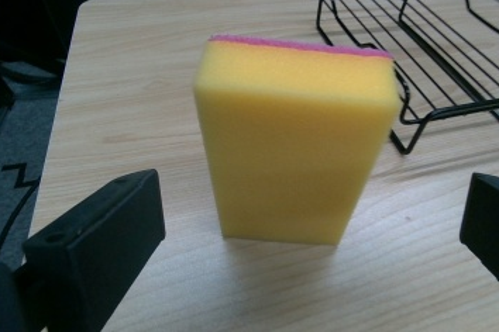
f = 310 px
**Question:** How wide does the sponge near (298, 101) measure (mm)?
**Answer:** 68

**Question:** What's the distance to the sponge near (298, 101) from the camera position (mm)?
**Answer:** 103

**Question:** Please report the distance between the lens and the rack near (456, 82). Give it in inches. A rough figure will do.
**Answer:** 12

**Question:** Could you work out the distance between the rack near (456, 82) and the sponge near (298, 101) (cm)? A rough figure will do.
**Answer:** 26

